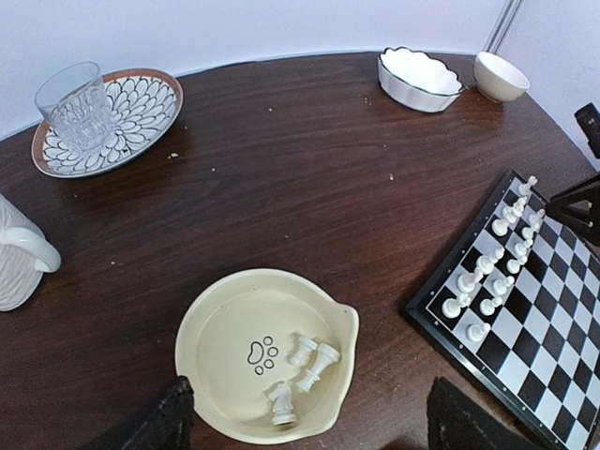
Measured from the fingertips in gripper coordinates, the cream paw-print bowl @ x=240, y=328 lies 6 cm left, 8 cm down and 12 cm forward.
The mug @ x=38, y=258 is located 26 cm from the end effector's fingertips.
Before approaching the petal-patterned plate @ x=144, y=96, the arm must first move 23 cm left and 11 cm up.
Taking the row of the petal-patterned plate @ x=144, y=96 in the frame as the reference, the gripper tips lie below it.
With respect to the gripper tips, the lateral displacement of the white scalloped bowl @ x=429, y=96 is 17 cm right.
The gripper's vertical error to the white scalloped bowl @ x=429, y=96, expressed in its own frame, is 10 cm up.
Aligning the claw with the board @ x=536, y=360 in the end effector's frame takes 22 cm right and 13 cm down.
